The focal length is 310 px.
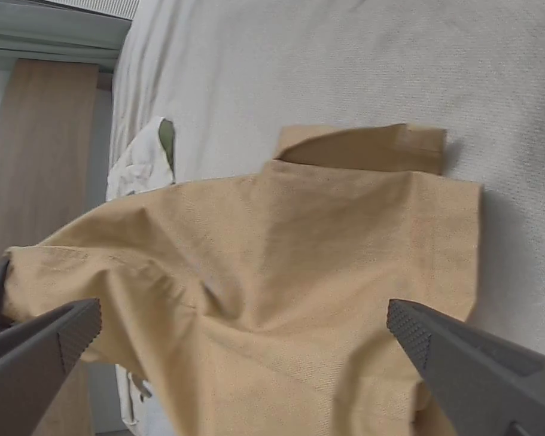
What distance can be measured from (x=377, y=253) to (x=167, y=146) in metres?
0.434

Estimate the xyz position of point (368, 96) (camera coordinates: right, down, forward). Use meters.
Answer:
(0.064, -0.076, 0.186)

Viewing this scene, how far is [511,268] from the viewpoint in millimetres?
127

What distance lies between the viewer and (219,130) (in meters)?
0.354

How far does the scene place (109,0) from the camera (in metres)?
0.981

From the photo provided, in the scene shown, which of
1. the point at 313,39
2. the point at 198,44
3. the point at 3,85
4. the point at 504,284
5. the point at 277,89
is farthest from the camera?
the point at 3,85

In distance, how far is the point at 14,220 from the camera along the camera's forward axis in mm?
827

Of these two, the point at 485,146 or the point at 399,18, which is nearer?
the point at 485,146

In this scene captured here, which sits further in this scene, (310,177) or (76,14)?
(76,14)

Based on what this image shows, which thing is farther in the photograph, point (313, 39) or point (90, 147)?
point (90, 147)

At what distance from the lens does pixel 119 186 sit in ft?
1.935

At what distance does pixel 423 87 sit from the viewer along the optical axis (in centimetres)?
15.5

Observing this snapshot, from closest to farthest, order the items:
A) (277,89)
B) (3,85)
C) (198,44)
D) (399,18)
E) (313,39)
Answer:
(399,18)
(313,39)
(277,89)
(198,44)
(3,85)

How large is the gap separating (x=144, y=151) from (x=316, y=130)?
1.486ft

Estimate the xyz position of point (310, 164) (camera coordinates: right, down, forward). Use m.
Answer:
(0.022, -0.030, 0.172)

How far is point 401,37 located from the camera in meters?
0.160

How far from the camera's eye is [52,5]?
89.1 centimetres

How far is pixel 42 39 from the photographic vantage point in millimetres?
924

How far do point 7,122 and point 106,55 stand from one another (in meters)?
0.526

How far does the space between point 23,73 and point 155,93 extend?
3.158ft

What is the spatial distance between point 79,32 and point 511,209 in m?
1.448

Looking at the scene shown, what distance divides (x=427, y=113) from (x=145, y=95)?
0.673 metres

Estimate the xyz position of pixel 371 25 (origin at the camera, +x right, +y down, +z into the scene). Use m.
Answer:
(0.069, -0.124, 0.176)
